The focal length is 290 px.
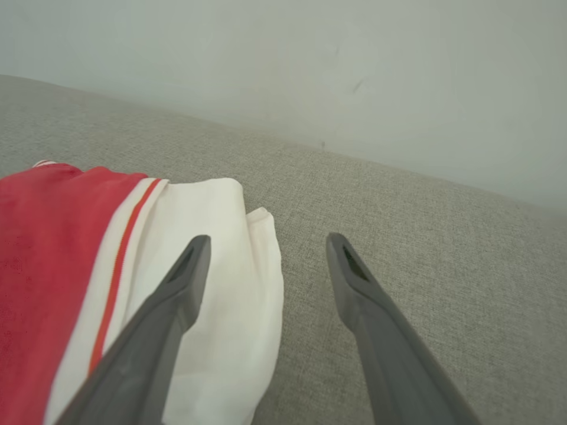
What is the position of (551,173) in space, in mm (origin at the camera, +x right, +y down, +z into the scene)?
(335, -49, 359)

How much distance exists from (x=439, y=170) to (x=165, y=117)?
356 mm

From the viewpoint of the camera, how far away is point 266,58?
39.6cm

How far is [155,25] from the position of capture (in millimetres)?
420

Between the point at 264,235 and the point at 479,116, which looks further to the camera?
the point at 479,116

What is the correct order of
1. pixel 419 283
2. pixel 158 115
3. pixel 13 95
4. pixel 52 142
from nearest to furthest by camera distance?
pixel 419 283 → pixel 52 142 → pixel 158 115 → pixel 13 95

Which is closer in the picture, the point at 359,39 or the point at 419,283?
the point at 419,283

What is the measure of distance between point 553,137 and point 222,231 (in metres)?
0.40

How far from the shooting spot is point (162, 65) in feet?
1.50

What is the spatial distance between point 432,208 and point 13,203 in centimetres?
24.4

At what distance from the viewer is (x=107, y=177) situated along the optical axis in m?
0.18

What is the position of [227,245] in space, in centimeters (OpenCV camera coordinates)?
(-2.7, 1.6, 13.8)

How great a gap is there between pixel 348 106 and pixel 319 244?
0.29 m

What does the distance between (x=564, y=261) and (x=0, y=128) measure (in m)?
0.43

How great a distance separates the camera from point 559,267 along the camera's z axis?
0.15 m

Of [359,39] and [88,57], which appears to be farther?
[88,57]

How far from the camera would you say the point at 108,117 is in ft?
0.88

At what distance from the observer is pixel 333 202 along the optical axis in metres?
0.19

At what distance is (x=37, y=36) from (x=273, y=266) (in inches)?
25.88

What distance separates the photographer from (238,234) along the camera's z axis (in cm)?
14.3

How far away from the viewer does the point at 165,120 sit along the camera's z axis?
26.7cm

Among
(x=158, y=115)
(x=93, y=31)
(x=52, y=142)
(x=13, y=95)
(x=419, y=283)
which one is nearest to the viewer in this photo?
(x=419, y=283)

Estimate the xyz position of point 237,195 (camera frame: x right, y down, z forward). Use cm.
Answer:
(-2.6, -1.0, 16.7)
